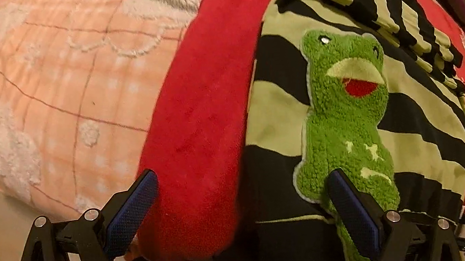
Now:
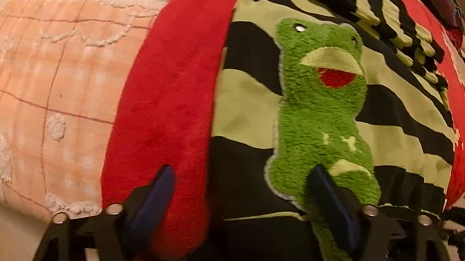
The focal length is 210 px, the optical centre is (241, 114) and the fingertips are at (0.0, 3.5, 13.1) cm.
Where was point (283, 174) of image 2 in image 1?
[309, 180]
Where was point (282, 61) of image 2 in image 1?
[309, 72]
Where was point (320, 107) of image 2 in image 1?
[345, 116]
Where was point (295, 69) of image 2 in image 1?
[321, 80]
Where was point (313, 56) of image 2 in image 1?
[338, 67]
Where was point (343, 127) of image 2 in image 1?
[366, 135]
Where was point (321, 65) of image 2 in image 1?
[346, 75]
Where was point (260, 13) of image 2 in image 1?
[286, 26]
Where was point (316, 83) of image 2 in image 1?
[341, 93]
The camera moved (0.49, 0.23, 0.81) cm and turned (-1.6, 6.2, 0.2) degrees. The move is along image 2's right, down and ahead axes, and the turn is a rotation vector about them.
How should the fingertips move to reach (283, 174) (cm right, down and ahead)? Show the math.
Same point in image 1: (309, 180)
Lens distortion: small
Corrected for the turn = (309, 180) rotated by (1.6, -6.2, -0.2) degrees = (284, 172)
Parallax in y = 172 − 174 = -2 px, too small to triangulate
Estimated depth ≈ 11.0 cm
Right of the camera ≈ 2.3 cm
Down from the camera ≈ 3.3 cm
Offset = (right, down, depth) − fingertips = (2.3, 3.3, 11.0) − (0.0, 3.5, 13.1) = (2.3, -0.2, -2.1) cm
Between the fingers? maybe
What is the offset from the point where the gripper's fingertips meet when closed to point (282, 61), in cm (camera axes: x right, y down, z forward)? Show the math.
Same point in image 1: (309, 72)
Lens distortion: small
Corrected for the turn = (309, 72) rotated by (1.6, -6.2, -0.2) degrees = (285, 67)
Parallax in y = 67 − 61 = 6 px, too small to triangulate
Estimated depth ≈ 14.2 cm
Right of the camera ≈ 2.9 cm
Down from the camera ≈ -3.8 cm
Offset = (right, down, depth) − fingertips = (2.9, -3.8, 14.2) − (0.0, 3.5, 13.1) = (2.9, -7.3, 1.1) cm
Between the fingers? no
